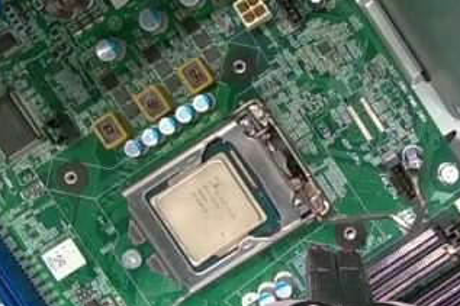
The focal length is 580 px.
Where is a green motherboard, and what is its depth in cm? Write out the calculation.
Location: (32, 102)
Endpoints: (2, 235), (355, 4)
Apparent size = sqrt((355 - 2)^2 + (235 - 4)^2) = 422 px
Real size ≈ 15.8 cm
Depth = focal length * real size / apparent size = 580 * 15.8 / 422 = 21.7 cm
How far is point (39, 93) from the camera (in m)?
0.213
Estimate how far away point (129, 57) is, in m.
0.213
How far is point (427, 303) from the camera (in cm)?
21.3
